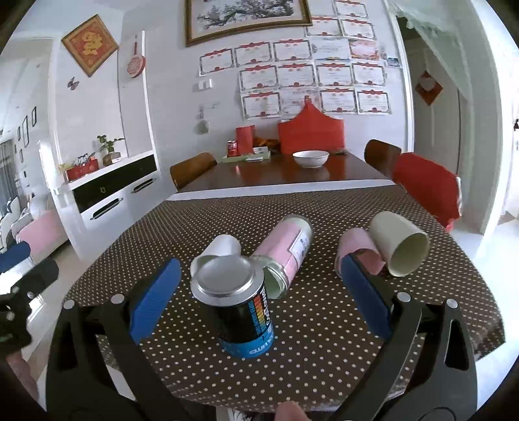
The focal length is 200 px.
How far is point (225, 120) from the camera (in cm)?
137.9
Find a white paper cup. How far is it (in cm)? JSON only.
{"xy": [388, 224], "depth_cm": 26.3}
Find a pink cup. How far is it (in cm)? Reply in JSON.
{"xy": [356, 239], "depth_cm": 26.5}
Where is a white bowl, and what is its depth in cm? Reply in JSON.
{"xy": [307, 158], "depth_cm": 83.0}
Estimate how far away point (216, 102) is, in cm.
133.4
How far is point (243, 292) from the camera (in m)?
0.142
